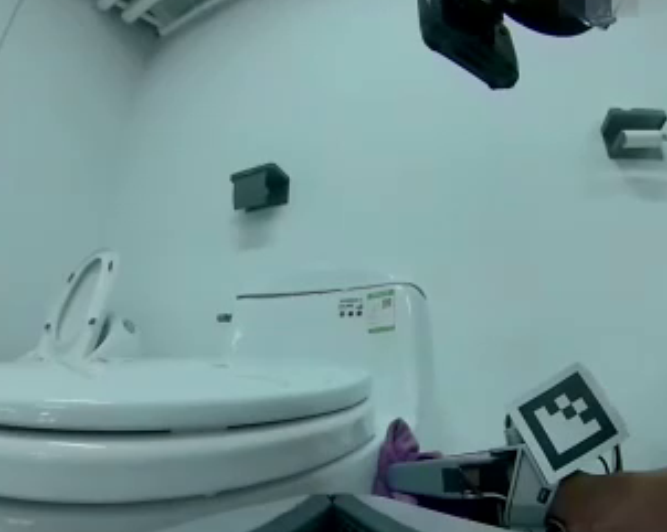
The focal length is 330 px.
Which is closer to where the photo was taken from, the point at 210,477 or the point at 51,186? The point at 210,477.
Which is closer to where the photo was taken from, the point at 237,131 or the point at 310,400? The point at 310,400.
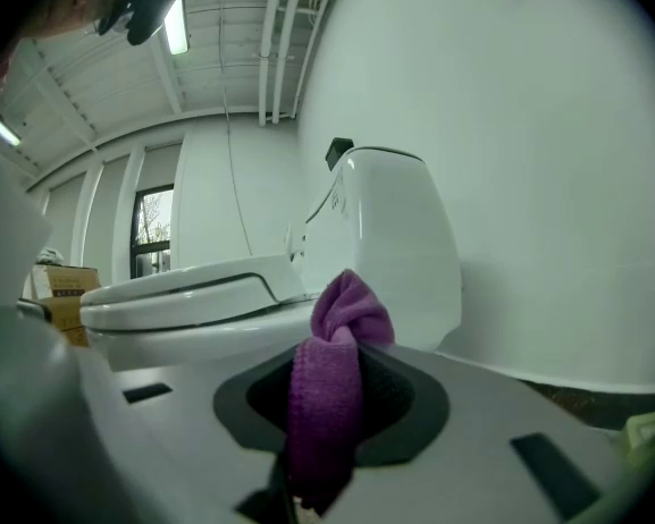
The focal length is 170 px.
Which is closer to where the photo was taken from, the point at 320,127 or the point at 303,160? The point at 320,127.
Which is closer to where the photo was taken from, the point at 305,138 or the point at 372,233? The point at 372,233.
